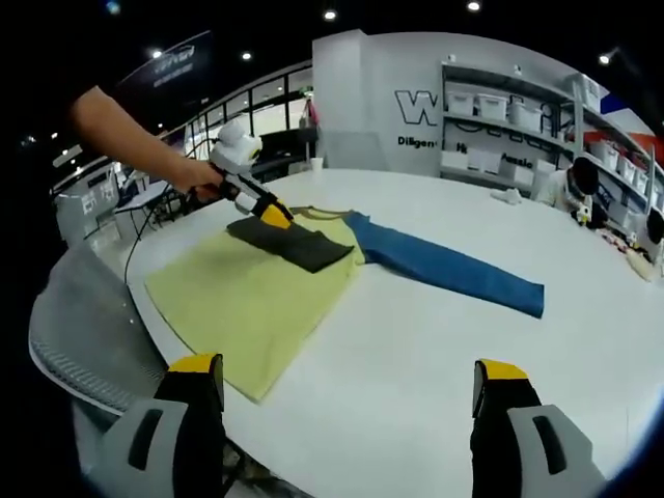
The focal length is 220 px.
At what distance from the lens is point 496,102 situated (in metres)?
1.22

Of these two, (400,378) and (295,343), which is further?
(295,343)

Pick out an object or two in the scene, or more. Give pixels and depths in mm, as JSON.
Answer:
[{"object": "blue sleeve", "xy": [446, 268], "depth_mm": 314}, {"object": "shirt", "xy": [254, 301], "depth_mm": 266}, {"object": "white table", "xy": [436, 342], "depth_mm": 202}]

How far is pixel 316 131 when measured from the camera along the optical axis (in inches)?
97.20

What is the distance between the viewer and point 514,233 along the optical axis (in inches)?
16.79

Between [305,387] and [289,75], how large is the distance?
448.2 cm

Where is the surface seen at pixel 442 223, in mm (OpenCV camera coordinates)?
(232, -83, 474)

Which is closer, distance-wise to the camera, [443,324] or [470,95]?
[443,324]

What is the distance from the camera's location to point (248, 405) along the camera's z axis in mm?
147

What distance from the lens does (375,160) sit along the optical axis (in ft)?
4.67

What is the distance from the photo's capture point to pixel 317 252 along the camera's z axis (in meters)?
0.36

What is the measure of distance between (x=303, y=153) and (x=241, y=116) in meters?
2.65

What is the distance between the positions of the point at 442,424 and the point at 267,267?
31.3cm

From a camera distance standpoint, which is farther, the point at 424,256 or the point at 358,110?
the point at 358,110

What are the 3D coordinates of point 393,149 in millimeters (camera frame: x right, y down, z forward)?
(636, -1380, 2485)

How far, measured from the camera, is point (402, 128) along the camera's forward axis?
2.31 m

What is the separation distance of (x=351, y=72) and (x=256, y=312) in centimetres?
298.8

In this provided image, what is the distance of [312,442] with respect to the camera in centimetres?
12.3
